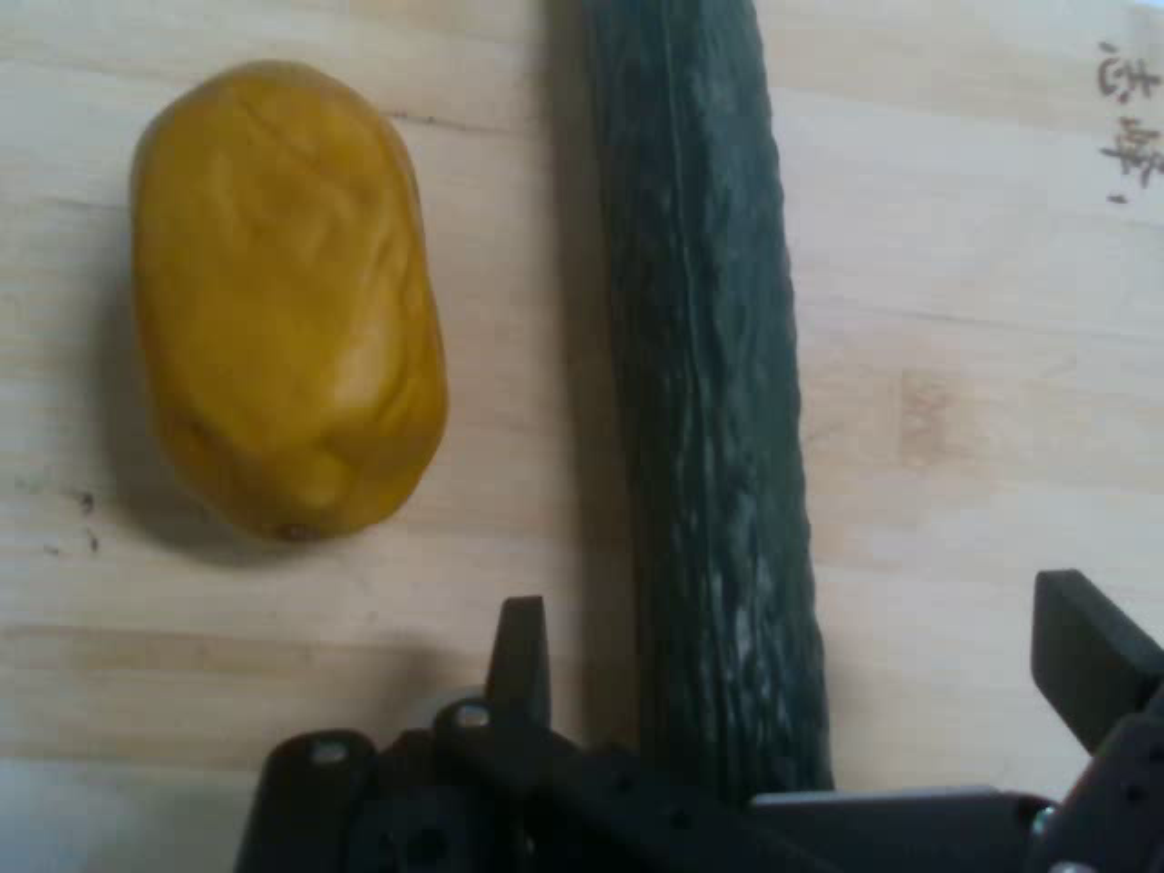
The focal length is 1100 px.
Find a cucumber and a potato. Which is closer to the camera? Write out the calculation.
Cucumber: at (701, 366), depth ≈ 20.7 cm
Potato: at (284, 302), depth ≈ 17.7 cm
Comparison: 17.7 < 20.7
Answer: potato
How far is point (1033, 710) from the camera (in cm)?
24.3
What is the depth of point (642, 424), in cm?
21.3
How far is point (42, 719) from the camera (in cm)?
20.2
